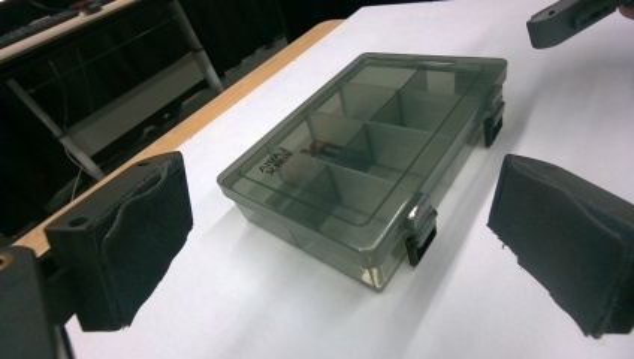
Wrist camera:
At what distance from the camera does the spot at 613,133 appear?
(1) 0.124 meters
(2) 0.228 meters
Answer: 2
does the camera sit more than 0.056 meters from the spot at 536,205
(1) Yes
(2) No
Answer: 1
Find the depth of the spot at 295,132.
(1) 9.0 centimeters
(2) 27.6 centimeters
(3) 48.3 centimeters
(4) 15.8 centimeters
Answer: 2
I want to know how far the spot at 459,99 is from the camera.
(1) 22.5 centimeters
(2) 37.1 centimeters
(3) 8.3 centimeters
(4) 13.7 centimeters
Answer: 1
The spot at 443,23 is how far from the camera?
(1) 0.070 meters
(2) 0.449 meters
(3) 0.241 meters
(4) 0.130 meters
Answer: 2
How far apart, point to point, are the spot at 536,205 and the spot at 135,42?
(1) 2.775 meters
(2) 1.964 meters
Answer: 2
